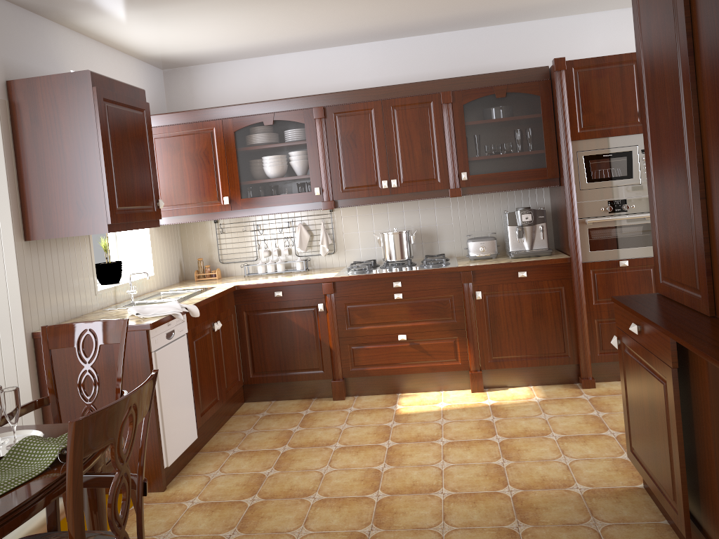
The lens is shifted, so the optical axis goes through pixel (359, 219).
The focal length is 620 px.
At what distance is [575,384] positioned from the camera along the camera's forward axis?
391 cm

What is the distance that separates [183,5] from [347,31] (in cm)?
122

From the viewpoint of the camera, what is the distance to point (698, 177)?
6.57 ft

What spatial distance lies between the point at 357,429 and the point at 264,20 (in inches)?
98.0

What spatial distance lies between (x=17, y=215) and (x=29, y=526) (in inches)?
55.8

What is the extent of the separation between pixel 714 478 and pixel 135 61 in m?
4.08

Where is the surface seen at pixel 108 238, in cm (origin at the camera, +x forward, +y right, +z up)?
(430, -174, -13)

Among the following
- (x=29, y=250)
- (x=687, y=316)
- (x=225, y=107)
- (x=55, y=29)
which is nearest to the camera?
(x=687, y=316)

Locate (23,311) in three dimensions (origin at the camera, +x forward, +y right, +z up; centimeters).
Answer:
(296, -160, -44)

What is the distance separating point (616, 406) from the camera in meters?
3.49

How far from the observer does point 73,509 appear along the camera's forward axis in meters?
1.17

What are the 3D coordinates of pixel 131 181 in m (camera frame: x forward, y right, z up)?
(3.19, -1.17, 0.20)

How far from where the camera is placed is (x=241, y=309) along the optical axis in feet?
13.7

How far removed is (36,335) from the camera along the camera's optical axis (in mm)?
3003

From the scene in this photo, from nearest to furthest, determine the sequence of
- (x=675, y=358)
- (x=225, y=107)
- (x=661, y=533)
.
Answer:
(x=675, y=358)
(x=661, y=533)
(x=225, y=107)

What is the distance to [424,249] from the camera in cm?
458

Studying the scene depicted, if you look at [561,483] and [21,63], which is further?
[21,63]

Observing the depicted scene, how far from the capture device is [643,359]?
2232mm

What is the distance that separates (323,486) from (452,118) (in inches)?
93.0

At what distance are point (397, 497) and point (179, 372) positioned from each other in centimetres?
129

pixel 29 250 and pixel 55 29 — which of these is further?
pixel 55 29

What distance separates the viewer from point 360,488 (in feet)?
9.15

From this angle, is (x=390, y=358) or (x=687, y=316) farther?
(x=390, y=358)
